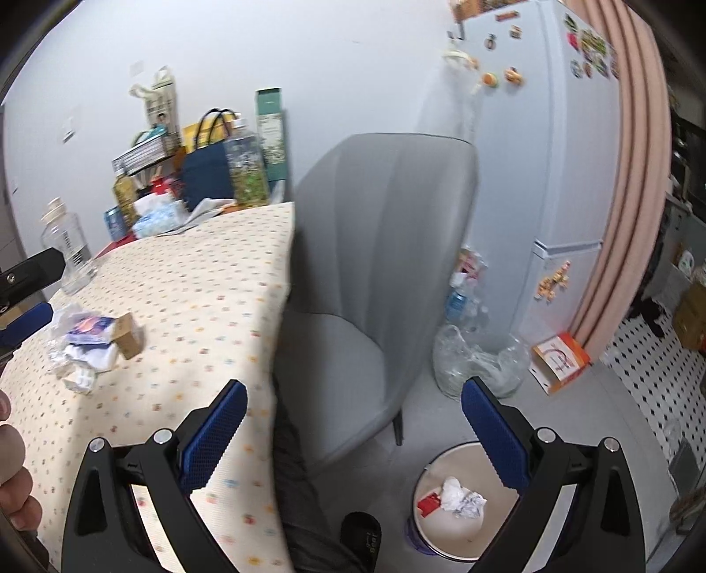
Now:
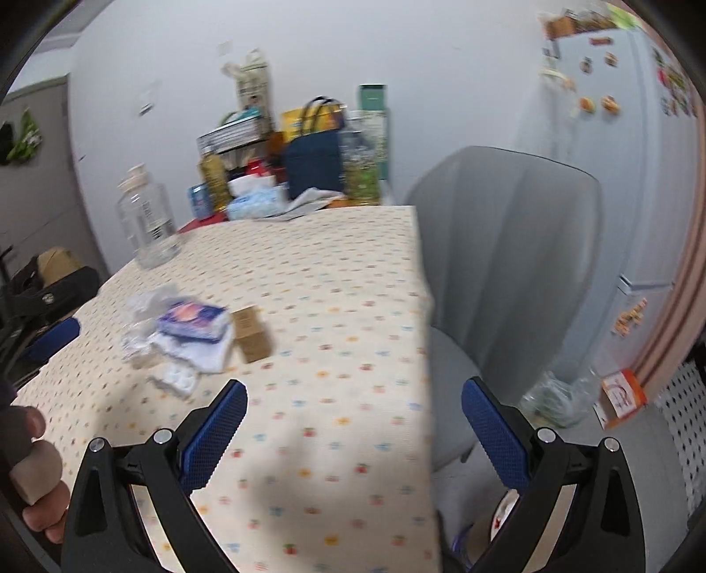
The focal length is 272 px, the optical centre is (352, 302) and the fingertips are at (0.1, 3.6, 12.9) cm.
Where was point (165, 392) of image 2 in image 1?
[75, 392]
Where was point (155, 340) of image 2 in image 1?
[68, 352]
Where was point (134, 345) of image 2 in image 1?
[55, 359]
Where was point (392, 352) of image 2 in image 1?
[228, 337]
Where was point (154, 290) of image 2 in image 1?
[64, 309]
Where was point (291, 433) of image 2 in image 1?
[146, 410]
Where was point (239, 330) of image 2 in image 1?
[115, 332]
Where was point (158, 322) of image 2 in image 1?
[68, 336]
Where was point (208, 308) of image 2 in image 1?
[103, 319]
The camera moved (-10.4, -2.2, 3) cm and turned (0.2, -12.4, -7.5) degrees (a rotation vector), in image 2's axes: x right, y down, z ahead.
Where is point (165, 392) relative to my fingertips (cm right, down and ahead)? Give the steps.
Match in image 1: (75, 392)
Lens distortion: too large to triangulate
Estimated depth: about 20.6 cm
Right of the camera: about -18.1 cm
Down from the camera: about 8.7 cm
From the fingertips = (right, down, depth) - fingertips = (-18.1, 8.7, 20.6) - (0.1, 3.6, 12.9) = (-18.2, 5.1, 7.7) cm
Is that point where the fingertips would close? no
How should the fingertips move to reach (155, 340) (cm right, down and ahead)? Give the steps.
Match in image 1: (68, 352)
Lens distortion: too large to triangulate
Estimated depth: about 23.5 cm
Right of the camera: about -21.5 cm
Down from the camera: about 4.2 cm
From the fingertips = (right, down, depth) - fingertips = (-21.5, 4.2, 23.5) - (0.1, 3.6, 12.9) = (-21.6, 0.6, 10.6) cm
Is that point where the fingertips would close? no
